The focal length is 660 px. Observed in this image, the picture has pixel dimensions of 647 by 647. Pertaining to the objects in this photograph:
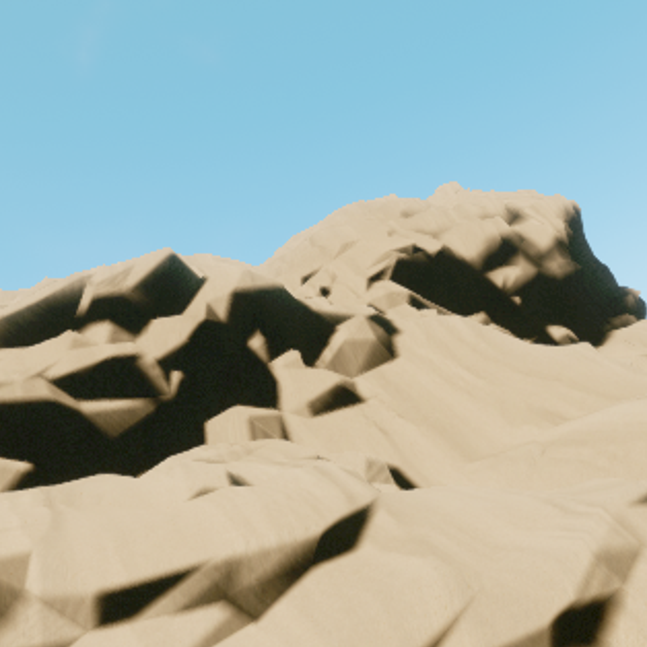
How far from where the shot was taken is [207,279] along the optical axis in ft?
48.0

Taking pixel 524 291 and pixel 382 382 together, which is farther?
pixel 524 291

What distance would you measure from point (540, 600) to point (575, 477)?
14.2ft

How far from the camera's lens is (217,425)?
13.0m

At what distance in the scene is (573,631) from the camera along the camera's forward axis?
611 cm

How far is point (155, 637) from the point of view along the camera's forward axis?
22.6ft

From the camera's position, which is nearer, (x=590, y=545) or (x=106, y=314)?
(x=590, y=545)

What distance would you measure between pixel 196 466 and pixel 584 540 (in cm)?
504

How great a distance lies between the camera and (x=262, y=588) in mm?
7463

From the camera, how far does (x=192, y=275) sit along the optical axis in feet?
49.6

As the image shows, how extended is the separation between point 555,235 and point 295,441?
15.5 meters

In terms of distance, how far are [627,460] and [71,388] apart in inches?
379

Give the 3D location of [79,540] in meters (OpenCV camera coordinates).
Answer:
(-2.74, 2.42, 7.75)

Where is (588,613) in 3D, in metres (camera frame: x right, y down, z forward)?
(2.40, 2.59, 6.12)

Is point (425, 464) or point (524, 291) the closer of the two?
point (425, 464)

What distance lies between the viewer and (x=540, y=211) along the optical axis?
25365 millimetres

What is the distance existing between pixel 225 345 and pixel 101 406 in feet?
9.26

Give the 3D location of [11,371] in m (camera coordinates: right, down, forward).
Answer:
(-5.71, 0.84, 12.39)

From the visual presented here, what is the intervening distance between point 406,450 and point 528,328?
377 inches

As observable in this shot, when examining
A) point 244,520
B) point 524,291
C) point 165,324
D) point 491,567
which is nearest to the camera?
point 491,567

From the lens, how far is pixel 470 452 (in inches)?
464

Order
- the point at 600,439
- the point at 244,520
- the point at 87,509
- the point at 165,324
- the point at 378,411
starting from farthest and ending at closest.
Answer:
1. the point at 165,324
2. the point at 378,411
3. the point at 600,439
4. the point at 87,509
5. the point at 244,520

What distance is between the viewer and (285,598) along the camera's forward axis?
291 inches
